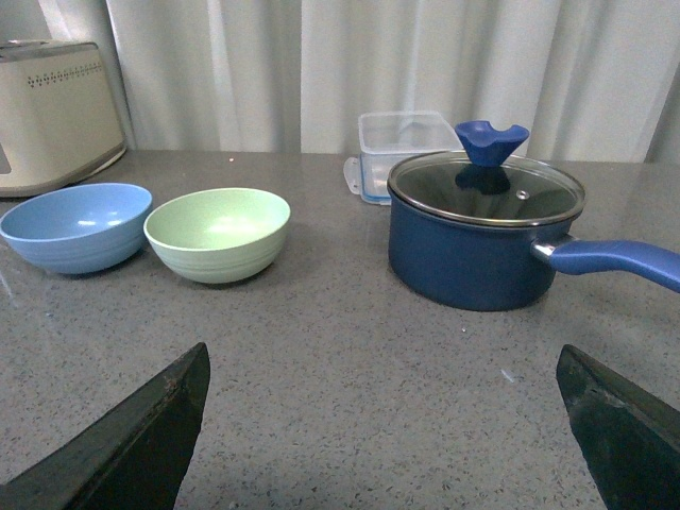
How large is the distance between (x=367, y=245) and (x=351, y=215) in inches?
3.16

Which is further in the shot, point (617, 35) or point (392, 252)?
point (617, 35)

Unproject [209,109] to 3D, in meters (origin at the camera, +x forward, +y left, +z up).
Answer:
(0.734, 0.228, 0.262)

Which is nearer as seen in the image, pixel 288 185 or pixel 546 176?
pixel 546 176

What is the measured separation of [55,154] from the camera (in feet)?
1.86

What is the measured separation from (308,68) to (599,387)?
2.242 feet

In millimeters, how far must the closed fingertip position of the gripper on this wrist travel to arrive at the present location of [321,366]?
210

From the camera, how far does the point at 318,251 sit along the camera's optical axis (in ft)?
1.46

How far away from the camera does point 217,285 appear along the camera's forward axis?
0.39 m

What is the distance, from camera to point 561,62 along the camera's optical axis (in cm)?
65.7

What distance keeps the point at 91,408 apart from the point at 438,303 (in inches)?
10.60

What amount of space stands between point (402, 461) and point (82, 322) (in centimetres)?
28.1

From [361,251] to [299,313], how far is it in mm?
119

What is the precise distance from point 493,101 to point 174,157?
54.3cm

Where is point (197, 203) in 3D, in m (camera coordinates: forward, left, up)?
(0.436, 0.148, 0.059)

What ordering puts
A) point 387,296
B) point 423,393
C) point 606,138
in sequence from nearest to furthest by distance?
point 423,393 → point 387,296 → point 606,138

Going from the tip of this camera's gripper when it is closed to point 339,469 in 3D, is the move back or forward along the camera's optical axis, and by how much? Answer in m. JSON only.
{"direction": "forward", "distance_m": 0.134}

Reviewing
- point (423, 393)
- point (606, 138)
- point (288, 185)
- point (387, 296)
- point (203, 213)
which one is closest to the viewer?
point (423, 393)

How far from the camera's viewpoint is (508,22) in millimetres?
615

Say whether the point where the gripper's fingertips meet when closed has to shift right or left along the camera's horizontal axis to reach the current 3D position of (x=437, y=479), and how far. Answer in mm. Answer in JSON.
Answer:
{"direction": "right", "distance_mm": 45}

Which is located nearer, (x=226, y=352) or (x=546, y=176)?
(x=226, y=352)

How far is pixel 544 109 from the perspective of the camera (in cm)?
69.8

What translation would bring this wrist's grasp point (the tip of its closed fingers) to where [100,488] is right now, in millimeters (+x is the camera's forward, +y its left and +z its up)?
(-39, 43, -11)

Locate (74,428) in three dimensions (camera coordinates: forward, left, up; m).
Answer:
(0.260, 0.165, -0.105)

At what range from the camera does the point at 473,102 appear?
70.4cm

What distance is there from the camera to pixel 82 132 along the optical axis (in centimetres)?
62.1

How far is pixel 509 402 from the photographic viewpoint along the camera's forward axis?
27.3 cm
